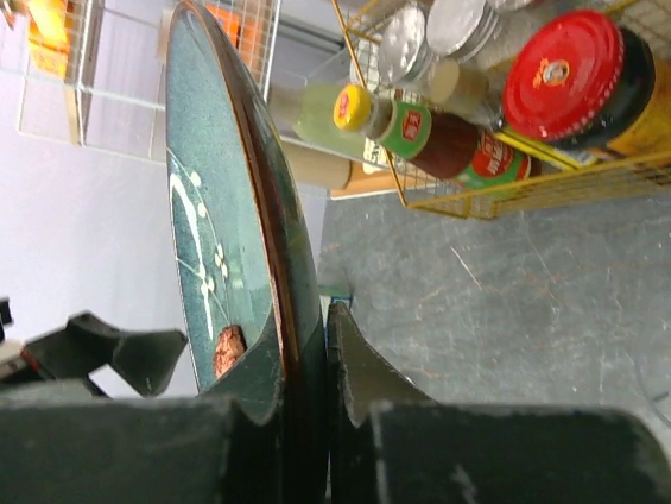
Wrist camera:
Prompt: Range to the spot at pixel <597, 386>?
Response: 380 millimetres

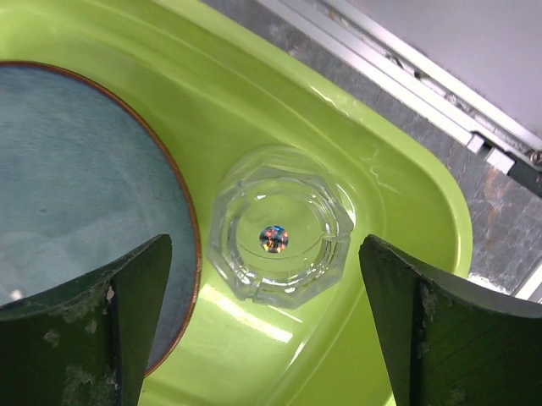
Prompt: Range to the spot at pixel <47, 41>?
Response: 216 millimetres

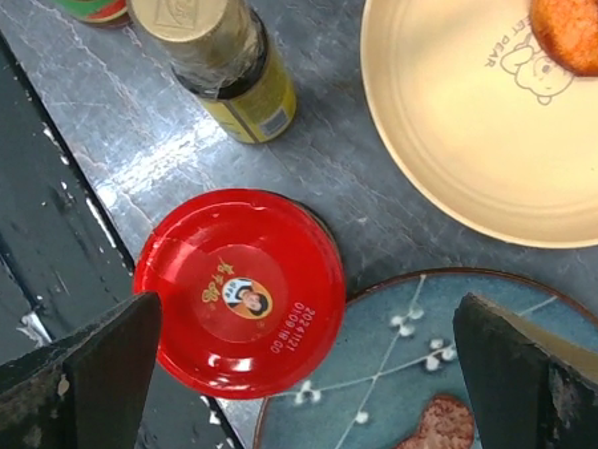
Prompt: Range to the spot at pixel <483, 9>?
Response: 278 millimetres

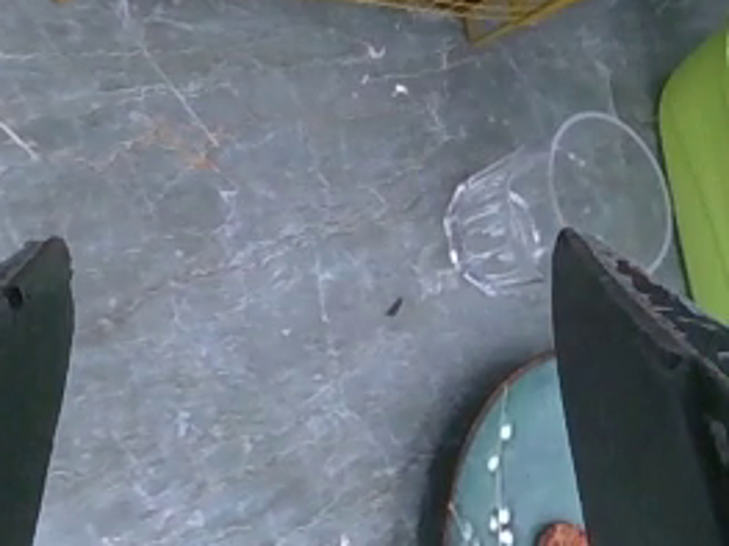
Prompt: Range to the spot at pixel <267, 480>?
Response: 489 millimetres

